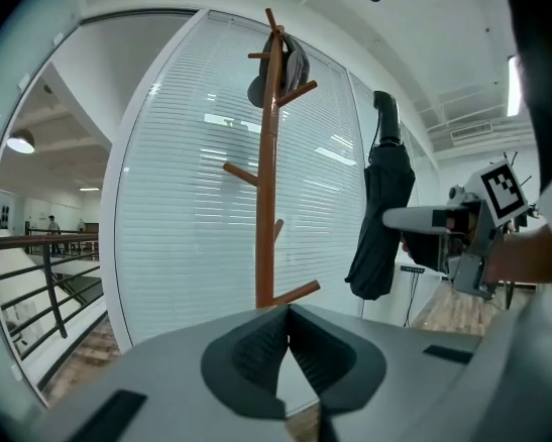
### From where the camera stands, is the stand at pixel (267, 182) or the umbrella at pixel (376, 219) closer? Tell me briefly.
The umbrella is the nearer one.

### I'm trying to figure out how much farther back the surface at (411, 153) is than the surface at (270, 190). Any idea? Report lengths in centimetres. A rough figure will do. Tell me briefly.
It's 94 centimeters deeper.

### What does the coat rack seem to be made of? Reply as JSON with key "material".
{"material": "wood"}

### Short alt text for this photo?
A gripper holds a folded dark umbrella near a wooden coat rack with a cap on it, in front of white blinds.

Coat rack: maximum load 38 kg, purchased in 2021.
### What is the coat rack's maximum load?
The coat rack's maximum load is 38 kg.

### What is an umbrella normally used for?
It is normally used to keep a person dry in the rain.

